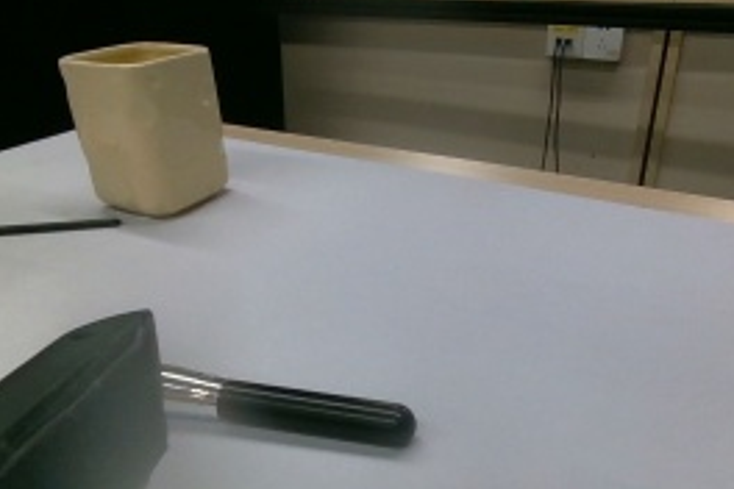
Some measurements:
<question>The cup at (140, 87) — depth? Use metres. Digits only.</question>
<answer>0.391</answer>
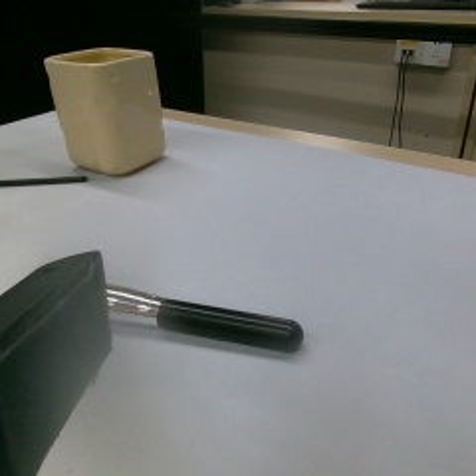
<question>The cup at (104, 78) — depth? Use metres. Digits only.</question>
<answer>0.381</answer>
